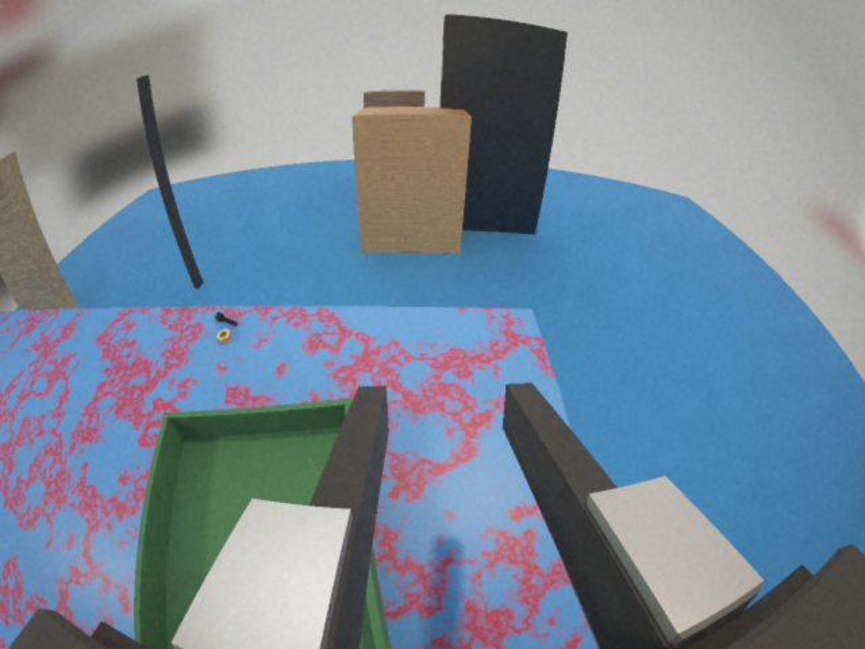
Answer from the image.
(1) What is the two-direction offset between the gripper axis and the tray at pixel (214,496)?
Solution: 14.5 cm left and 8.6 cm down
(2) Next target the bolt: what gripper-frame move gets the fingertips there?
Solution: 20.0 cm left, 0.2 cm up and 17.2 cm forward
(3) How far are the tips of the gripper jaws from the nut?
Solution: about 24.2 cm
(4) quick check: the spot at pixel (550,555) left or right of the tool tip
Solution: right
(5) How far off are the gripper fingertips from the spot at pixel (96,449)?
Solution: about 30.1 cm
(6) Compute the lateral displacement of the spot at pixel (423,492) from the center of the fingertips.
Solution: 0.9 cm left
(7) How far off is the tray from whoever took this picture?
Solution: about 16.8 cm
